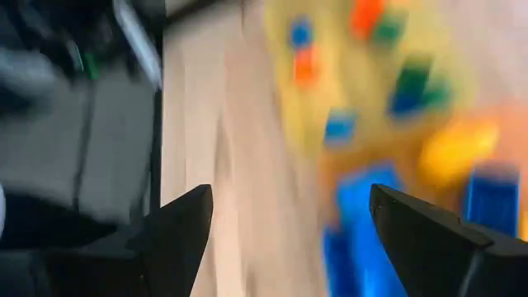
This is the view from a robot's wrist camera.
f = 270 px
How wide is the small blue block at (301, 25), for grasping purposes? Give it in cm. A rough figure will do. Approx. 3 cm
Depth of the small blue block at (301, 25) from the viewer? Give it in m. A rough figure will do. Approx. 0.44 m
